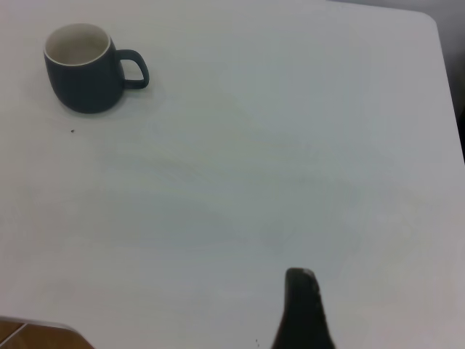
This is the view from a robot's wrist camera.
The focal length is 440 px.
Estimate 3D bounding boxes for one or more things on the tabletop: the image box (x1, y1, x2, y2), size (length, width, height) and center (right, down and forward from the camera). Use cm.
dark blue mug: [44, 23, 149, 113], [11.3, 6.2, 10.0], [-17.2, -13.1, 57.9] cm

